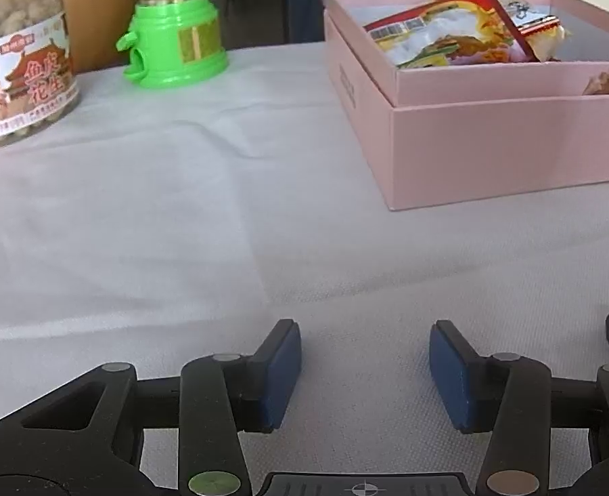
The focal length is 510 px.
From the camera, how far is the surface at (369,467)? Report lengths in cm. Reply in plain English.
Roughly 13.3 centimeters.
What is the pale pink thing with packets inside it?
An open box.
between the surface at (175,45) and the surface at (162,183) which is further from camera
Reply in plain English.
I'd go with the surface at (175,45).
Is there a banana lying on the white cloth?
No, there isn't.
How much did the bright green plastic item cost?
I can't tell from the photo.
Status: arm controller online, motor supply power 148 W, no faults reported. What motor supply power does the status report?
148 W.
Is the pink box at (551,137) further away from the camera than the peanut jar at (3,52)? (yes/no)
No.
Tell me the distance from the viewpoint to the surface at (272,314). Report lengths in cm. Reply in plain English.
Somewhere near 18.2 centimeters.
